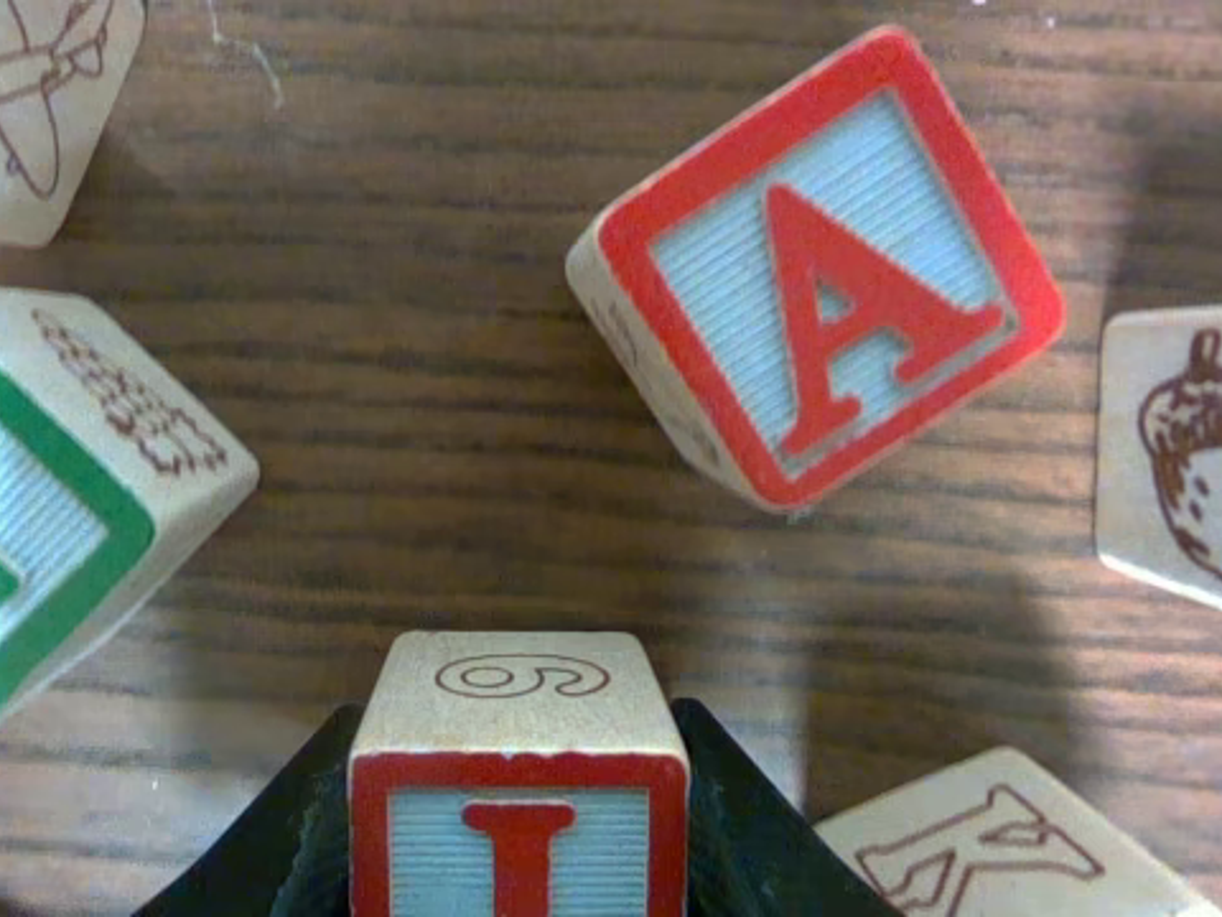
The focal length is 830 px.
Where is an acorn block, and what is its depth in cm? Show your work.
Location: (1210, 459)
Endpoints: (1201, 306), (1201, 602)
Span in pixels = 602 - 306 = 296 px
True span ≈ 3.0 cm
Depth = focal length · true span / span in pixels = 830 · 3.0 / 296 = 8.4 cm
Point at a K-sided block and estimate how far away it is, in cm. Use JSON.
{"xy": [1006, 841], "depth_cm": 8.9}
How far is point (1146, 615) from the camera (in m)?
0.101
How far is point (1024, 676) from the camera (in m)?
0.102
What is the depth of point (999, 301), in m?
0.066
